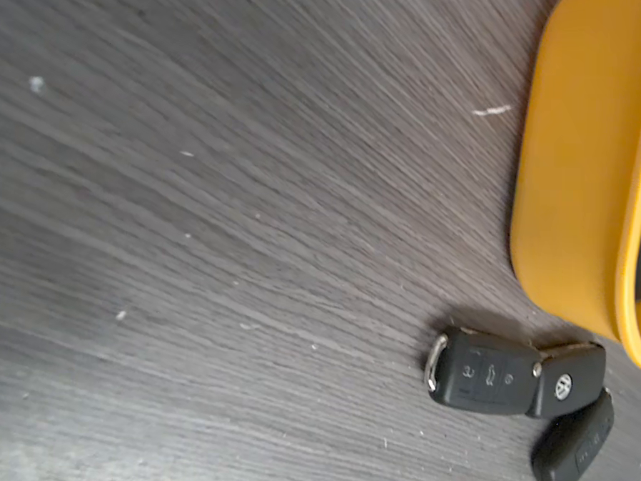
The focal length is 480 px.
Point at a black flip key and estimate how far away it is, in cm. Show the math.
Pixel: (572, 365)
Edges: (563, 414), (569, 346)
Size in pixels = sqrt((569 - 563)**2 + (414 - 346)**2) = 68 px
Real size ~ 3.4 cm
Depth = focal length * real size / size in pixels = 480 * 3.4 / 68 = 24.0 cm
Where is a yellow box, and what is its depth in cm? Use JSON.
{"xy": [601, 82], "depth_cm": 17.7}
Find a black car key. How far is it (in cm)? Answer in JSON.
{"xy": [482, 368], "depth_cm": 20.9}
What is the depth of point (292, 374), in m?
0.173
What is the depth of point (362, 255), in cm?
18.1
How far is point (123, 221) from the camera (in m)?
0.133
